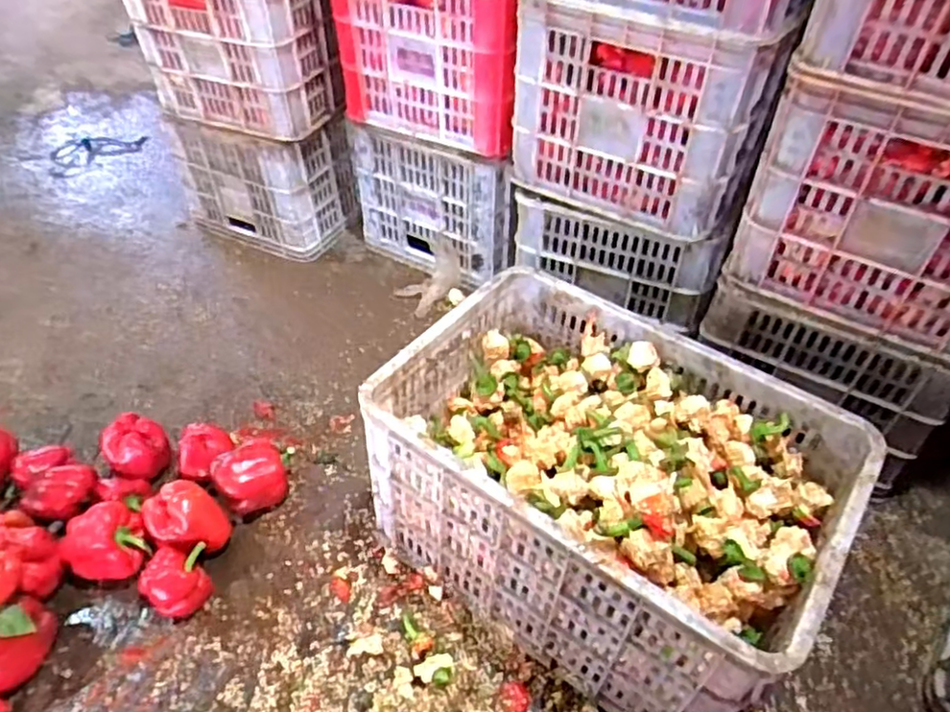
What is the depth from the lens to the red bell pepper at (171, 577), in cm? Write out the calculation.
Opposite edges: (175, 547), (175, 621)
Actual size across the view ≈ 10.0 cm
Size in pixels = 621 − 547 = 74 px
Focal length ≈ 670 px
Depth = focal length × actual size / size in pixels = 670 × 10.0 / 74 = 90.5 cm
